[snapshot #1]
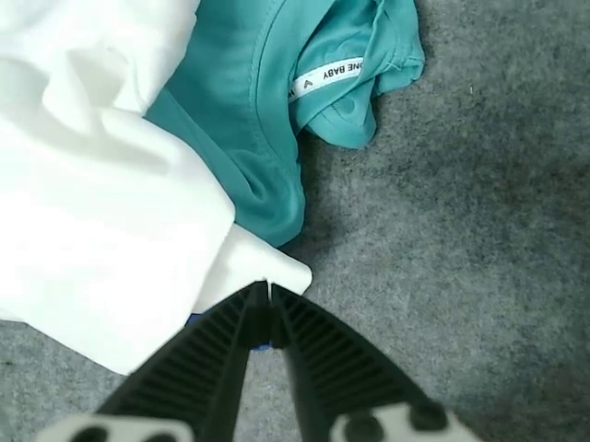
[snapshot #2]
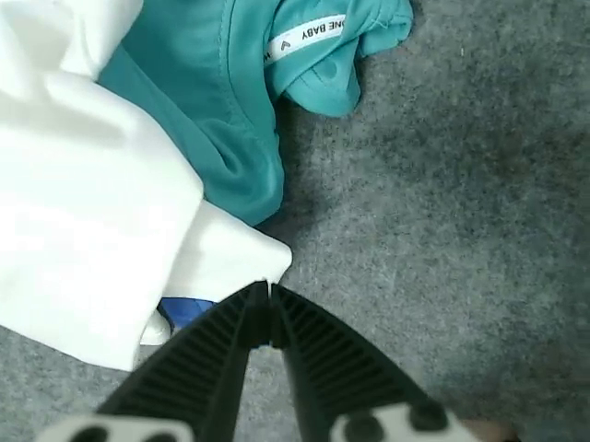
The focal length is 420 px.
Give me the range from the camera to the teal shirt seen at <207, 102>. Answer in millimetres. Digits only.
196

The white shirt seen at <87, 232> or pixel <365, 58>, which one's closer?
white shirt seen at <87, 232>

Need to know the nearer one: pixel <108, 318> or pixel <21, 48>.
pixel <21, 48>

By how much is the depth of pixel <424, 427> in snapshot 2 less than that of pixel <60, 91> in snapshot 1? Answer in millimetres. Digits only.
87

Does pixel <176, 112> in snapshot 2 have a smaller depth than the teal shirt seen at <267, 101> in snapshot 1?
Yes.

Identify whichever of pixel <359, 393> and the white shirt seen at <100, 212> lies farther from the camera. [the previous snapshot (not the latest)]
white shirt seen at <100, 212>

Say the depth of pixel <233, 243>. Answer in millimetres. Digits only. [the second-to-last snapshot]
180

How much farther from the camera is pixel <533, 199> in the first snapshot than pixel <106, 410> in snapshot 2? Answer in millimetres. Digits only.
151

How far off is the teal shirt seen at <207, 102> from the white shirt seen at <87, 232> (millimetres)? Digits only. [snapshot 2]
83

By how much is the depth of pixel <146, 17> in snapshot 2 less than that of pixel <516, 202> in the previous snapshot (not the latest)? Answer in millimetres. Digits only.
60

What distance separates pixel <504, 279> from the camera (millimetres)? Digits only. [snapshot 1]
233

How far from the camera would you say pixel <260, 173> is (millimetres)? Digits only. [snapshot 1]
214

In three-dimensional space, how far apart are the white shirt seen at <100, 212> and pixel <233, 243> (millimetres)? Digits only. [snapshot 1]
54

